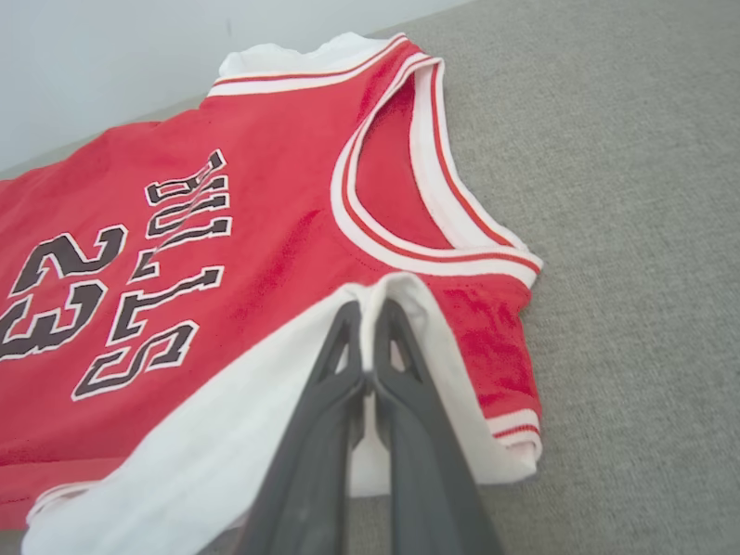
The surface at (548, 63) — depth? 10.6 inches
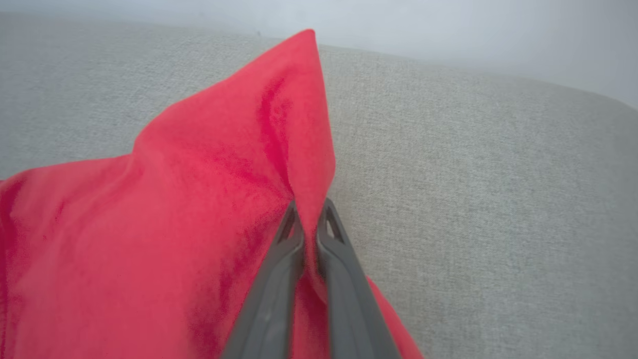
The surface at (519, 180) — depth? 7.3 inches
